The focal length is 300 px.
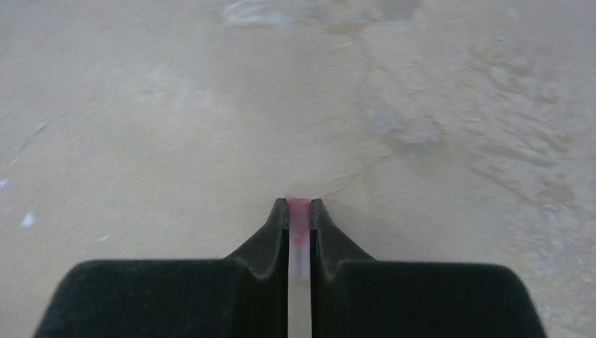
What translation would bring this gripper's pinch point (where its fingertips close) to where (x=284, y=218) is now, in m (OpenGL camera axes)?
(-0.005, -0.001, 0.036)

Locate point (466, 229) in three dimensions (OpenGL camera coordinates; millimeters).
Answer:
(86, -30, -160)

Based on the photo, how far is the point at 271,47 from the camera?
14.5 centimetres

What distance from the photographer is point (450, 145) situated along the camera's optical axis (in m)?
0.154

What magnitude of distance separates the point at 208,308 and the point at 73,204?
0.525 feet

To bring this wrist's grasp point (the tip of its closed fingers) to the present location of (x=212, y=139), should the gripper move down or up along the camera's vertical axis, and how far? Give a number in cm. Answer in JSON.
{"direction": "up", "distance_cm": 3.2}

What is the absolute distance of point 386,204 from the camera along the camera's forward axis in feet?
0.514

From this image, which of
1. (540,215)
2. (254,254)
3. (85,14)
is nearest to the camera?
(254,254)

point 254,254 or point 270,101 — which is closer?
point 254,254

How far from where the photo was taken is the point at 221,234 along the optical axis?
0.511 feet

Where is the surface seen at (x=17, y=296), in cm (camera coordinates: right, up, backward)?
(-14.9, -6.4, -15.7)

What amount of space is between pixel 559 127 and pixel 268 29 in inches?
6.12

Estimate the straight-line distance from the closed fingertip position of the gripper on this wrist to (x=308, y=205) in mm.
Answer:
7

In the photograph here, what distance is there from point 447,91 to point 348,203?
74mm

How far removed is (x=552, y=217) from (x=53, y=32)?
0.268 metres

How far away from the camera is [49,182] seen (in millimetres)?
149

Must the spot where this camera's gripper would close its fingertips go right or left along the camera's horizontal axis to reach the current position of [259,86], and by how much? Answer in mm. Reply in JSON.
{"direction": "left", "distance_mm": 20}

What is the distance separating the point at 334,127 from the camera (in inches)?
5.93

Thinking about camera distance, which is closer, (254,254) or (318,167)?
(254,254)

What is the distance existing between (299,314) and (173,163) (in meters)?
0.103

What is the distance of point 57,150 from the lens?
148 millimetres

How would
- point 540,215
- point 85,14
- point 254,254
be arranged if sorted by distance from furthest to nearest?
point 540,215, point 85,14, point 254,254

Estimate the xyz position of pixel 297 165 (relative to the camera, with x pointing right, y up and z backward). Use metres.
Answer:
(-0.003, 0.004, -0.152)

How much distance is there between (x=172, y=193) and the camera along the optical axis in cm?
15.2

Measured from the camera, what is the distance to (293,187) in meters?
0.154

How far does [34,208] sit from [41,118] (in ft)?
0.149
